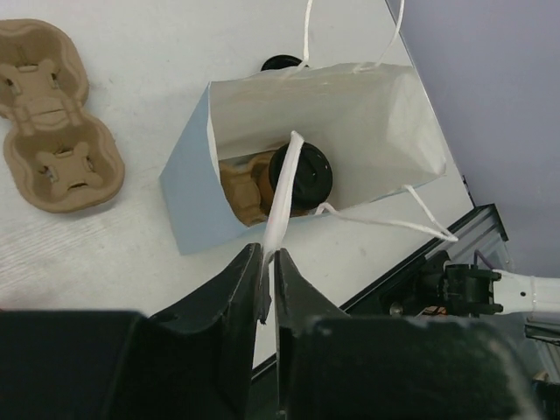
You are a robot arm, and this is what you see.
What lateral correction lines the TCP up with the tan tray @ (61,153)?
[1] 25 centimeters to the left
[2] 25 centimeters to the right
[1]
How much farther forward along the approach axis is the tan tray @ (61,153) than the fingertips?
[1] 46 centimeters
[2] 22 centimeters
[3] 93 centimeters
[2]
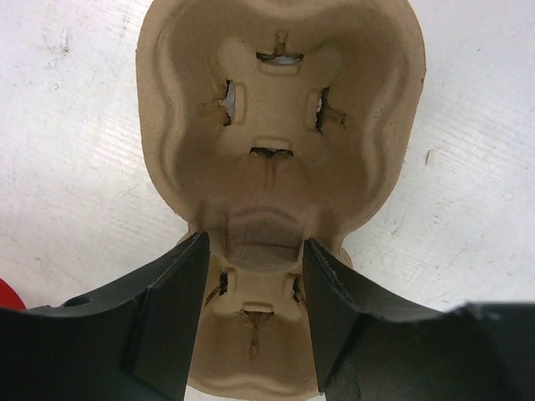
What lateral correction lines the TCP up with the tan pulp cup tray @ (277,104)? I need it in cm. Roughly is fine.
1 centimeter to the right
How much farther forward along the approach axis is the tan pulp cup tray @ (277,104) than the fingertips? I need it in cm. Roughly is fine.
6 centimeters
